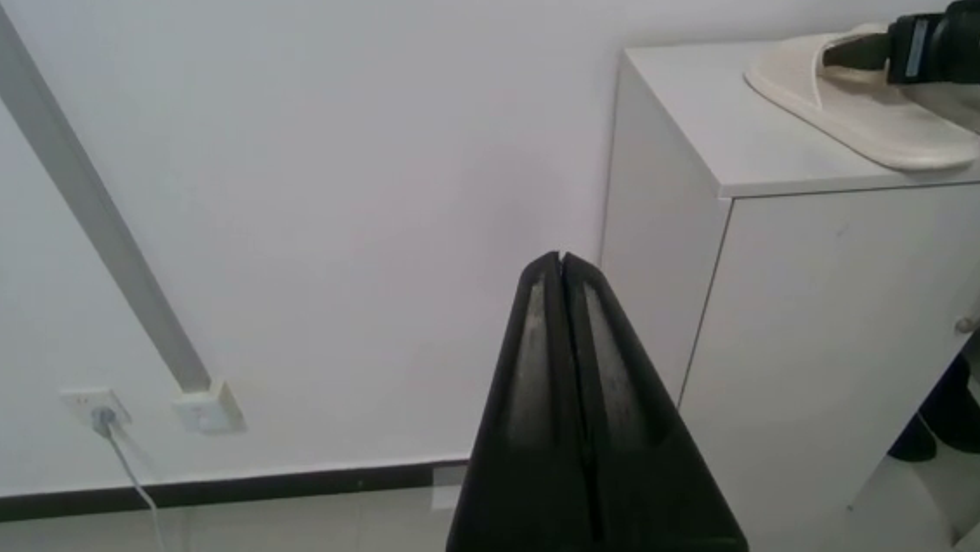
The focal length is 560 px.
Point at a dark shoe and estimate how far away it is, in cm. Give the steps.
Pixel: (951, 412)
Opposite edges: (927, 424), (977, 403)
Span in pixels = sqrt((977 - 927)^2 + (424 - 403)^2) = 54 px
Actual span ≈ 6.6 cm
Distance = focal length * actual span / span in pixels = 560 * 6.6 / 54 = 68.4 cm
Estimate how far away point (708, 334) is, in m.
0.420
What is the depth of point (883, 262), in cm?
39.9
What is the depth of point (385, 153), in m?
0.604
